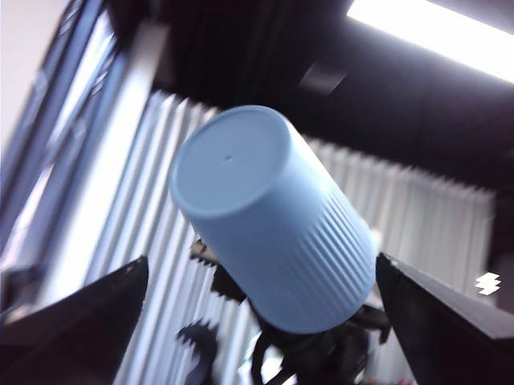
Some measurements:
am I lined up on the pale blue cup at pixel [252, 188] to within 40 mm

yes

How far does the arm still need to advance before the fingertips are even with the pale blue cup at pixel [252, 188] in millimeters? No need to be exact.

approx. 23 mm

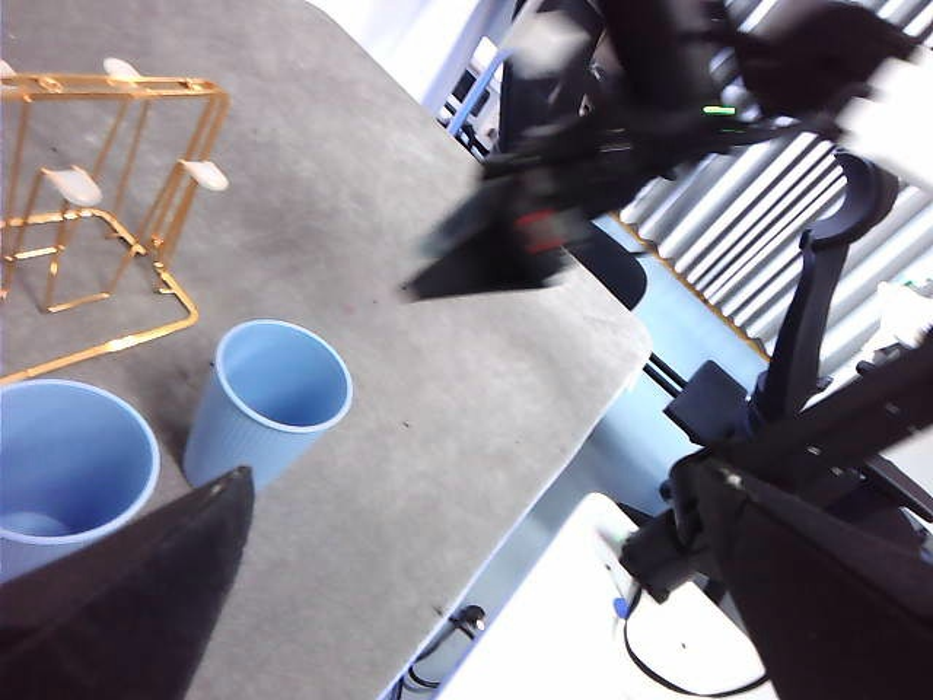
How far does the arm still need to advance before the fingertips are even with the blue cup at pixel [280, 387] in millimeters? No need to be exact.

approx. 290 mm

